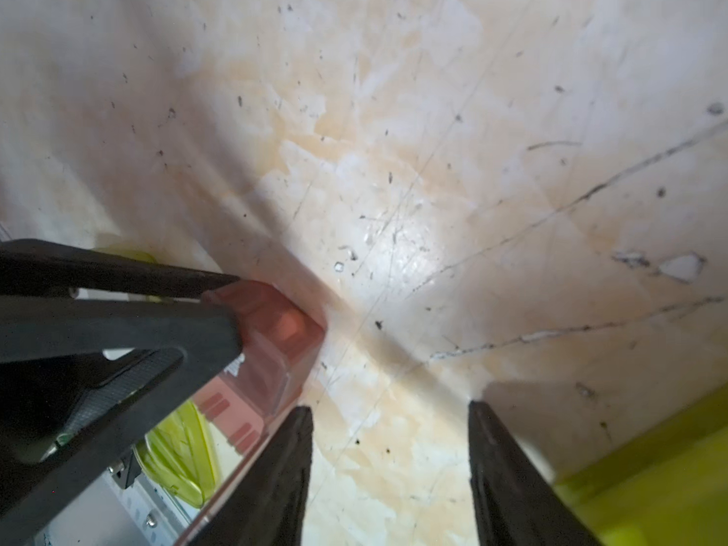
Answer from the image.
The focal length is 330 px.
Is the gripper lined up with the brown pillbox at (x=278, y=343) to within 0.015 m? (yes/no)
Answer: No
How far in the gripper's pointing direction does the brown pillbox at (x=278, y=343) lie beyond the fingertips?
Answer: 20 mm
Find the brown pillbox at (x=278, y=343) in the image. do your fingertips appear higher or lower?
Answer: Lower
